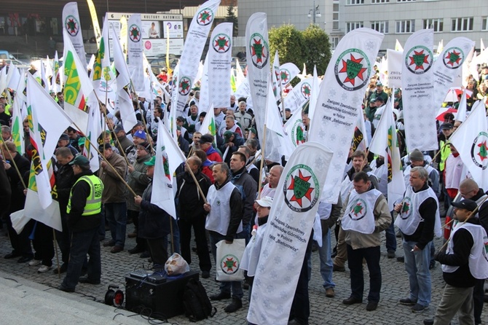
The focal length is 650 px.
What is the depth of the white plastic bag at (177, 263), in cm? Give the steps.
Opposite edges: (164, 267), (189, 267)
Physical span ≈ 31.4 cm
Span in the image = 189 - 164 = 25 px
Distance from the camera = focal length × physical span / span in the image = 650 × 31.4 / 25 = 816.4 cm
